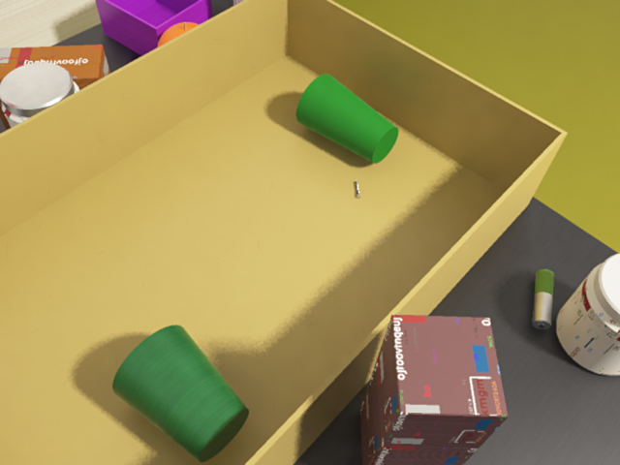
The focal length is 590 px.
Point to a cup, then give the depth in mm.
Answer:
[180,392], 479 mm

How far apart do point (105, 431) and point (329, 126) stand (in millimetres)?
409

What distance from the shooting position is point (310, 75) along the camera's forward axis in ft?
2.723

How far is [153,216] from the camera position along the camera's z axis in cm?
67.2

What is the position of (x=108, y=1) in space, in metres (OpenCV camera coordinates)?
(-0.274, -0.315, 0.808)

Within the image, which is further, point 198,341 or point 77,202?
point 77,202

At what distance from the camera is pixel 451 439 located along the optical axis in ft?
1.324

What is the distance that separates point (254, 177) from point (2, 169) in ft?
0.882

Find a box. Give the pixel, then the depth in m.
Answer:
(432, 392), 0.373 m

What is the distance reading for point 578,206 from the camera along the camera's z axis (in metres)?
1.583

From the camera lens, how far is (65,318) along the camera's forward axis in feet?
1.943

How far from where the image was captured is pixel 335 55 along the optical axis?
30.87 inches

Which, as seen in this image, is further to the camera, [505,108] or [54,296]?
[505,108]

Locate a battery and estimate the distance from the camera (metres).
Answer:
(542,299), 0.615 metres

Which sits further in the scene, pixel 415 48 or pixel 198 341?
pixel 415 48

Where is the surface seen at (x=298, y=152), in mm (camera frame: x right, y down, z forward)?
(-14, -100, 741)

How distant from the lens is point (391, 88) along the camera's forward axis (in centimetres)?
74.8

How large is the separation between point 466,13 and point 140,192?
1740mm

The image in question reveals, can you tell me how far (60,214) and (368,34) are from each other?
16.48 inches

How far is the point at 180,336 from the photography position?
51.4 cm
